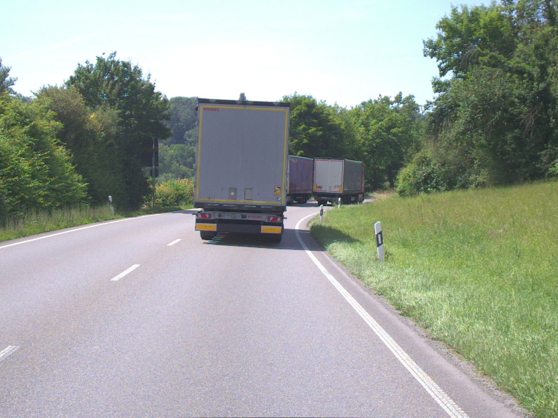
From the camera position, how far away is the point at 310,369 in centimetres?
1029

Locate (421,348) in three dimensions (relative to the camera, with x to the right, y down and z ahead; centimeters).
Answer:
(141, 137, 1182)

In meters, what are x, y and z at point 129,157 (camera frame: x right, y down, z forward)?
(-8.00, -2.74, 64.09)

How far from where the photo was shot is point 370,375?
10.0 meters

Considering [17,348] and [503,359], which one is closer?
[503,359]

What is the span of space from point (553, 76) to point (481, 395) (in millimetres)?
63216

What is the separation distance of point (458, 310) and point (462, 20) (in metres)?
66.7

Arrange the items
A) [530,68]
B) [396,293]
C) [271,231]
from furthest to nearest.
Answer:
1. [530,68]
2. [271,231]
3. [396,293]

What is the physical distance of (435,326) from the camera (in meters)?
13.3

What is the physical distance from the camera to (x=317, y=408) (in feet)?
27.9

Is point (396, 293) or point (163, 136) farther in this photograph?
point (163, 136)

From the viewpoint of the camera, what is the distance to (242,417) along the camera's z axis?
7979 mm

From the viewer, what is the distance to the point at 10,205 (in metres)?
37.2

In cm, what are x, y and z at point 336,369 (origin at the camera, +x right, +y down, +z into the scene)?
(50, 139, 1043)

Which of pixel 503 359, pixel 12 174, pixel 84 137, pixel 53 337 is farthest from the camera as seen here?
pixel 84 137

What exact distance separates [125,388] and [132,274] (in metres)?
11.5

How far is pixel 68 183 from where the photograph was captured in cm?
4663

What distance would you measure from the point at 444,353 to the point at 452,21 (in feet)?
226

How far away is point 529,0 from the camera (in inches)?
3064

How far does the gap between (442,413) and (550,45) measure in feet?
211

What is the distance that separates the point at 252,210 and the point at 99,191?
853 inches

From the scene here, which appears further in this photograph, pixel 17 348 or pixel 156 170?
pixel 156 170

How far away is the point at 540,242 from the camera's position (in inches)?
944
